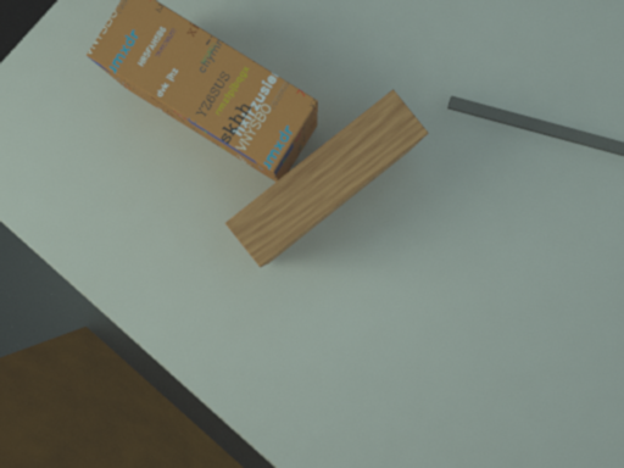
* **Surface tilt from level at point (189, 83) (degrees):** 0
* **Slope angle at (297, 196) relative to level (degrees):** 0
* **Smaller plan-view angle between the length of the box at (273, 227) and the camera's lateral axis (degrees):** 39
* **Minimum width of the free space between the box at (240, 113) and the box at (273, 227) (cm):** 0.5
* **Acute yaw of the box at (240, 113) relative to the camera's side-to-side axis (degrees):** 32
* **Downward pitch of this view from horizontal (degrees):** 89
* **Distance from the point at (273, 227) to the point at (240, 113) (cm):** 6.7
